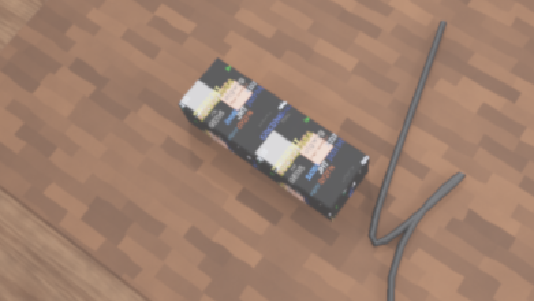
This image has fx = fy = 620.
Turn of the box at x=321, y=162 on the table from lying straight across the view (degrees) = 38
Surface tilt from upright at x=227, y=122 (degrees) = 90
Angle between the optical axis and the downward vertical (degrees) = 22
